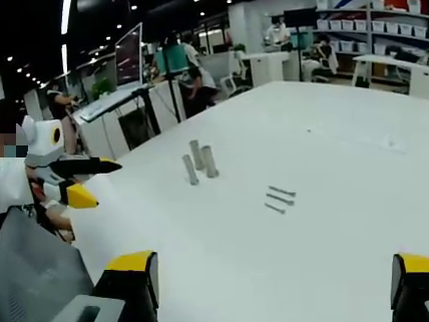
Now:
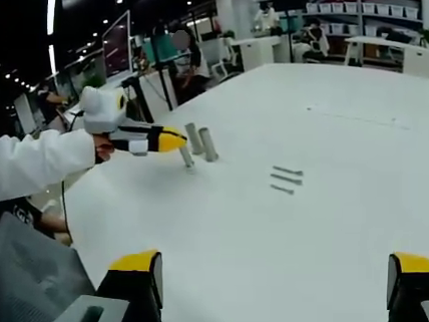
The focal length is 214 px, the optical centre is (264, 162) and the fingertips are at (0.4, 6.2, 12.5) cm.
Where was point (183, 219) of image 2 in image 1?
[182, 229]
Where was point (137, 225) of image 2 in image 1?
[139, 231]
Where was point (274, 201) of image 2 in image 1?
[268, 219]
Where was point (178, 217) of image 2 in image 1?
[177, 227]
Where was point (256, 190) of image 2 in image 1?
[251, 207]
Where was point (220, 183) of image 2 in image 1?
[218, 198]
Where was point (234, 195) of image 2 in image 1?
[230, 210]
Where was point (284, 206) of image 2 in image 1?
[276, 224]
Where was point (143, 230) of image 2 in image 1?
[145, 235]
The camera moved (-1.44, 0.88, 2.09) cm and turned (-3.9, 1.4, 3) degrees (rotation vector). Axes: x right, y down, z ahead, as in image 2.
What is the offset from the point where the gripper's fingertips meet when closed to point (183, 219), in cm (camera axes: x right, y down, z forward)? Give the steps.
Match in image 1: (182, 229)
Lens distortion: too large to triangulate
Depth by eye ≈ 29.0 cm
Right of the camera ≈ -11.8 cm
Down from the camera ≈ 8.3 cm
From the fingertips = (right, down, depth) − fingertips = (-11.8, 8.3, 29.0) − (0.4, 6.2, 12.5) = (-12.2, 2.1, 16.5) cm
Between the fingers? no
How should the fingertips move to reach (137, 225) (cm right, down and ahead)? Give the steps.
Match in image 1: (139, 231)
Lens distortion: too large to triangulate
Depth by eye ≈ 28.7 cm
Right of the camera ≈ -20.2 cm
Down from the camera ≈ 10.0 cm
From the fingertips = (right, down, depth) − fingertips = (-20.2, 10.0, 28.7) − (0.4, 6.2, 12.5) = (-20.6, 3.8, 16.2) cm
Between the fingers? no
